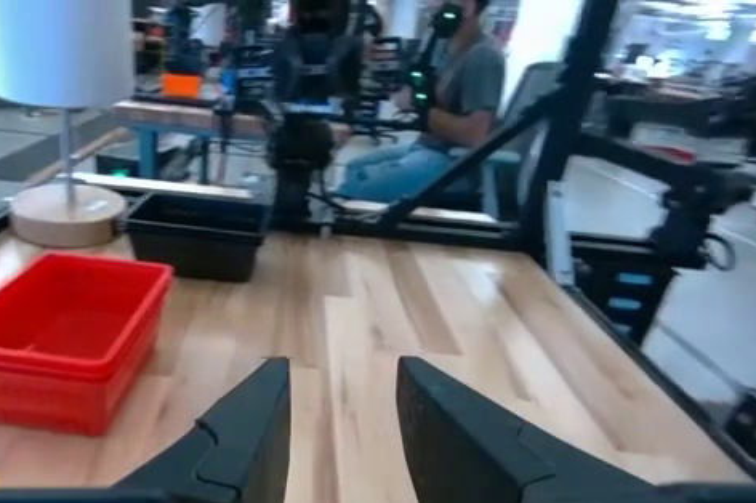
How far apart sideways are the gripper tips and the red basket at (52,359), and in what direction? Answer in a sentence.

That's 16.6 cm to the left.

